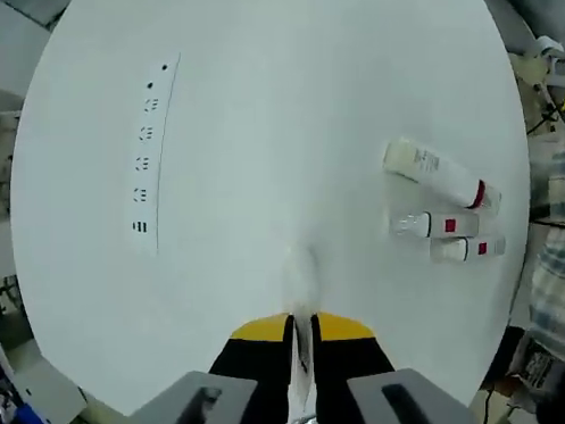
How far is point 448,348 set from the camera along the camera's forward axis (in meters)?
0.260

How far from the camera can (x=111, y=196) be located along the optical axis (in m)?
0.286

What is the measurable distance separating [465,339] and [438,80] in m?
0.393

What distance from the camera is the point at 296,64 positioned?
25.6 centimetres

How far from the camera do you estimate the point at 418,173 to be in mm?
219

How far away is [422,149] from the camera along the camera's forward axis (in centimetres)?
21.5

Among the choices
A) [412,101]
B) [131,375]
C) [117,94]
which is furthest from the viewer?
[131,375]

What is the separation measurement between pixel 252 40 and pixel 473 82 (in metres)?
0.328

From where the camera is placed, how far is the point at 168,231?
0.281 m

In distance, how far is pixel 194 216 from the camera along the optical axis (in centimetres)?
27.7

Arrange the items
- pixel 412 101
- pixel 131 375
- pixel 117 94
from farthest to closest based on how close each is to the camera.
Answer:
pixel 131 375 > pixel 117 94 > pixel 412 101

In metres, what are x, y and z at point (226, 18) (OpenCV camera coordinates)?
(-0.087, -0.279, 0.259)

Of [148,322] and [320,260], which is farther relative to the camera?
[148,322]

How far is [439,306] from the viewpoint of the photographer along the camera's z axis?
0.258 meters

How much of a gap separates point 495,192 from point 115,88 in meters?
0.594

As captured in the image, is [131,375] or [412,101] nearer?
[412,101]

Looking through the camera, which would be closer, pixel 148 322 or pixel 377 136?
pixel 377 136

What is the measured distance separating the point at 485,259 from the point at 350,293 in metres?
0.212

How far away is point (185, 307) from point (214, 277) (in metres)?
0.066

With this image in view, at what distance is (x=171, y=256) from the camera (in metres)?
0.282

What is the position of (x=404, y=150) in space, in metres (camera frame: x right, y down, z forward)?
(0.127, -0.064, 0.224)

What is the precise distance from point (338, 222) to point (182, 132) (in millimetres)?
219

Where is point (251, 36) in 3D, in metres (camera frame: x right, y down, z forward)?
(-0.045, -0.233, 0.258)
